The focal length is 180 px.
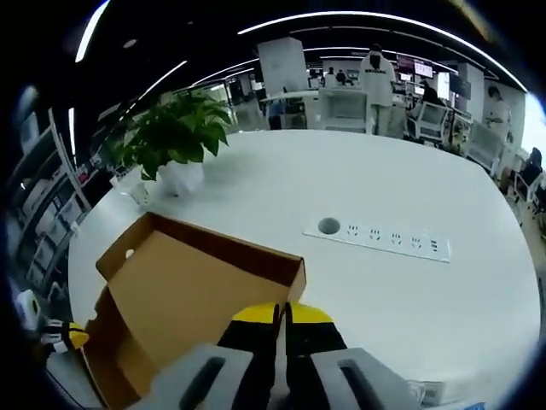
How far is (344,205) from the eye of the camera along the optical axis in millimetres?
360

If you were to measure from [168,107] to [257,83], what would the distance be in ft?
17.622

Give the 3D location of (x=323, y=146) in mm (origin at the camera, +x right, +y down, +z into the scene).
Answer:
(152, -263, 602)

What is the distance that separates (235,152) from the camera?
70.3 cm

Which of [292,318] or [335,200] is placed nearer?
[292,318]

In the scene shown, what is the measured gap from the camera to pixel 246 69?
391.3cm

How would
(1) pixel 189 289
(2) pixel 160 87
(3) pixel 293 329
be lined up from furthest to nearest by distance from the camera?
(2) pixel 160 87 → (1) pixel 189 289 → (3) pixel 293 329

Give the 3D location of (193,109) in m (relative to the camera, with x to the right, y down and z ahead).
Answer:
(-0.236, -0.293, 0.375)

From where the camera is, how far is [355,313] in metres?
0.204

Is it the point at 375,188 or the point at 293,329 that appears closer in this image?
the point at 293,329

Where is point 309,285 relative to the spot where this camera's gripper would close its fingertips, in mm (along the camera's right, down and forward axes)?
(29, 41, 121)

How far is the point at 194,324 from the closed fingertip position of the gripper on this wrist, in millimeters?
108

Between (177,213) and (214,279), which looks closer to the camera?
(214,279)

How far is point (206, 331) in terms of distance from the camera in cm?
13.2

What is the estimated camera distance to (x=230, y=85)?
14.033ft

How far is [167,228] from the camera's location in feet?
0.776

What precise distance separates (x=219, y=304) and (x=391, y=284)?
0.762 ft

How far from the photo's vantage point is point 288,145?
0.658 m

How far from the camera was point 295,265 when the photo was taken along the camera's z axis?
146 mm

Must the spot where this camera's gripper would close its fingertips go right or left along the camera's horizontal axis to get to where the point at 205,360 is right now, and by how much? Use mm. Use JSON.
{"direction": "left", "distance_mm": 40}

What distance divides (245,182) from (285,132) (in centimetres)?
45.1

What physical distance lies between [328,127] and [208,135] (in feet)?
4.639

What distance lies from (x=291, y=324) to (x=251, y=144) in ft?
2.545

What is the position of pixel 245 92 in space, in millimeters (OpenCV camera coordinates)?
(-1104, -3846, 4411)

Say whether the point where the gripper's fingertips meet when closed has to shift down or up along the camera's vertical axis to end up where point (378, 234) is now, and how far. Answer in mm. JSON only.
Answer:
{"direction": "up", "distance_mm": 28}

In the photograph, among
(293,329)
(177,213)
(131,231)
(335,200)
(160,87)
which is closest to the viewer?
(293,329)

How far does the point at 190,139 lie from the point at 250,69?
18.132 ft
